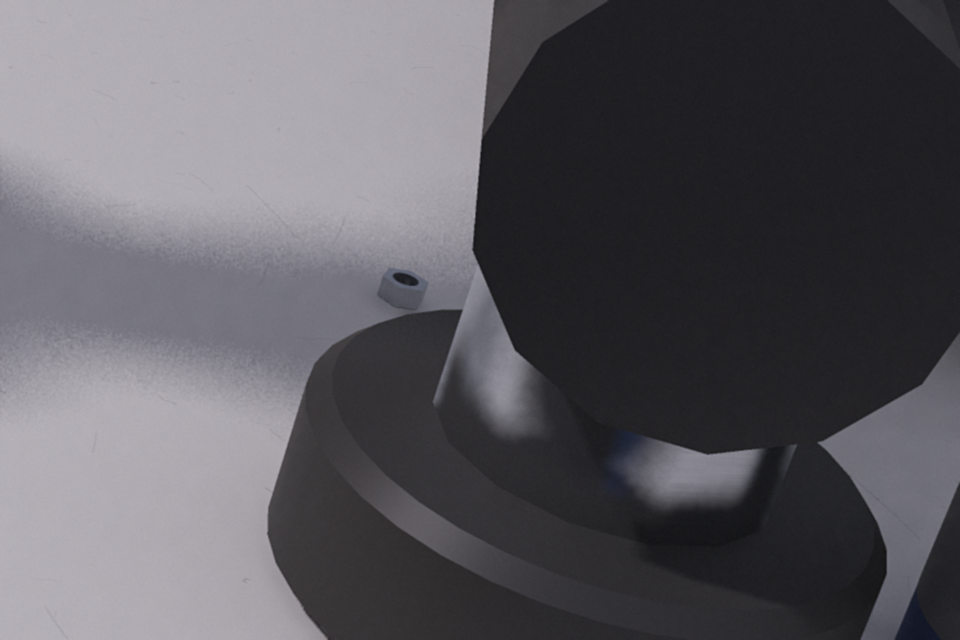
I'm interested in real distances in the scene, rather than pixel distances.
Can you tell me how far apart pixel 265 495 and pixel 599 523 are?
8.0 centimetres

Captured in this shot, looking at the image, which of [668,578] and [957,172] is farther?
[668,578]

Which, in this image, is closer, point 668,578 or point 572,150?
point 572,150

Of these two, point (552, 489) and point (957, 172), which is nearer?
point (957, 172)

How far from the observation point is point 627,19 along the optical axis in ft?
1.54

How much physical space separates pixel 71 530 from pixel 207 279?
121 millimetres

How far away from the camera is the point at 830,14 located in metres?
0.47

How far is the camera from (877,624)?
599mm

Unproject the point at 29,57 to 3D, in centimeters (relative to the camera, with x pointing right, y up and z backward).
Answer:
(-11.1, 6.5, -73.4)

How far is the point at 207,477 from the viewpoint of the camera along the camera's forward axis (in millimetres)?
572

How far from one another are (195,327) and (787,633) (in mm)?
167

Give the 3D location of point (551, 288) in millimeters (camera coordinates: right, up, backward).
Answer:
(12, 5, -489)

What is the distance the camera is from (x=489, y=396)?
1.729ft

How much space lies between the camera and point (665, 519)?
1.714ft

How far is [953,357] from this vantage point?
29.01 inches

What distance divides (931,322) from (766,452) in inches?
1.98

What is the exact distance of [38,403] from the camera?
579 mm
